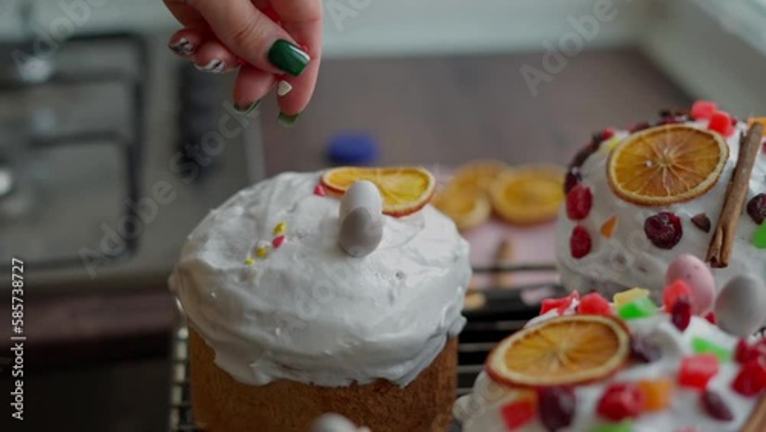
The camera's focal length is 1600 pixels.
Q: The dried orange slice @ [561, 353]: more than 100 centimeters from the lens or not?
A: No
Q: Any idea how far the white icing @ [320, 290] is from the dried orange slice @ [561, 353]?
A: 12.5 centimeters
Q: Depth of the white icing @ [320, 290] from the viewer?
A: Estimated at 69.9 centimeters.
